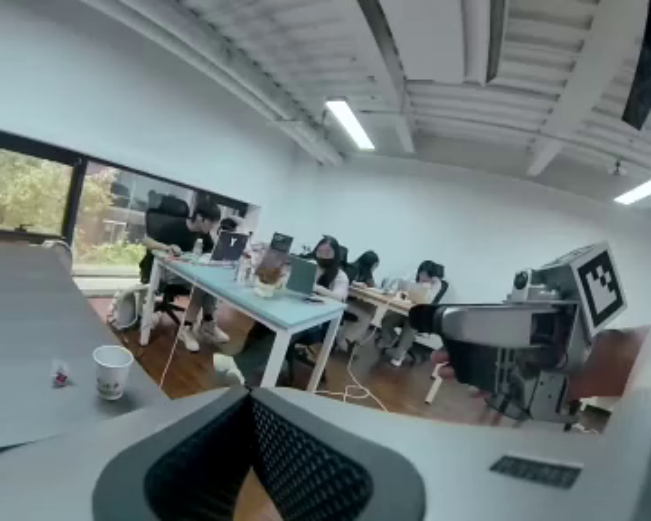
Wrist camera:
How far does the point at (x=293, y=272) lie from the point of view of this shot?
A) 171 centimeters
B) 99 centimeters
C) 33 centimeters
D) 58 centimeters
A)
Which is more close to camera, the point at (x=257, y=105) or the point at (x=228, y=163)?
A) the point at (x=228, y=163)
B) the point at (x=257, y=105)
B)
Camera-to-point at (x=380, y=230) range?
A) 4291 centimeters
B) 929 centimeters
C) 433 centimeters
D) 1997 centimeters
C)
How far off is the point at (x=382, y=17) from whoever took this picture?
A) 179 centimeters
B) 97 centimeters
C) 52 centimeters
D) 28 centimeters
A)
